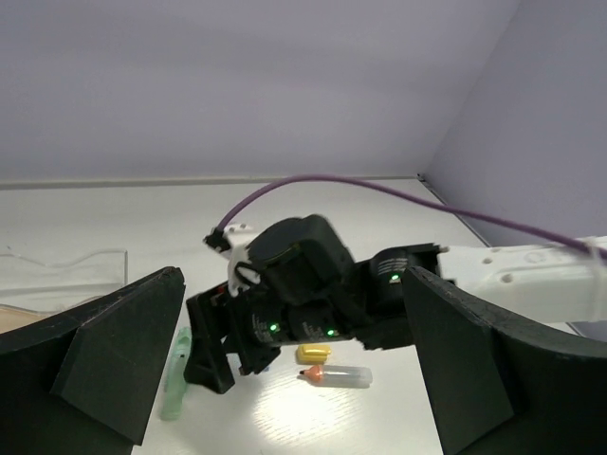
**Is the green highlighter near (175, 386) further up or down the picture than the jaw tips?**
down

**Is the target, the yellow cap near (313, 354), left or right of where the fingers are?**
right

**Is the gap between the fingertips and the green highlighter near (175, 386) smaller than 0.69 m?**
yes

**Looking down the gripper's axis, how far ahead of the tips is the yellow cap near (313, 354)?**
about 109 mm

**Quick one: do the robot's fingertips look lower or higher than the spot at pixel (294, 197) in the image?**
lower

